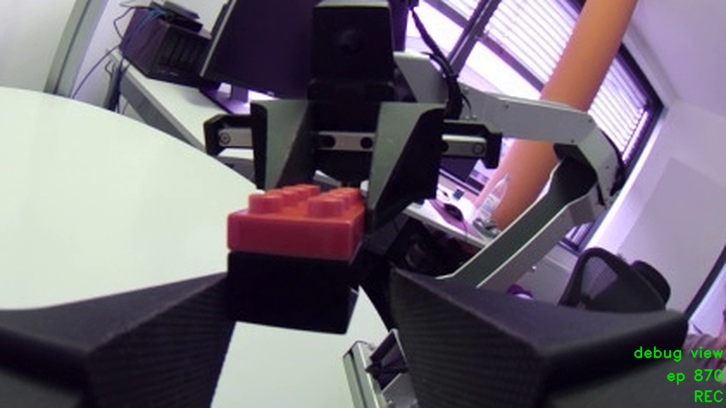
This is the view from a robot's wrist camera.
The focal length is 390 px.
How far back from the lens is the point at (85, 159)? Roughly 54.0 centimetres from the viewpoint.
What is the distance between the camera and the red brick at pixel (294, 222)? 9.0 centimetres or so.
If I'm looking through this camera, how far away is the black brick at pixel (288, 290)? Around 9.3 centimetres.
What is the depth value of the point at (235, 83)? Its depth is about 117.2 centimetres.
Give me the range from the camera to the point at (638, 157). I'd say 305.2 centimetres.
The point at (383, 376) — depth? It's about 44.9 centimetres away.
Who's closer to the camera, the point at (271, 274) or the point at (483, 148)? The point at (271, 274) is closer to the camera.
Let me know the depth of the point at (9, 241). Roughly 31.0 centimetres.
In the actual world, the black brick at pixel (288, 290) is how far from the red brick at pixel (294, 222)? ~1.7 centimetres
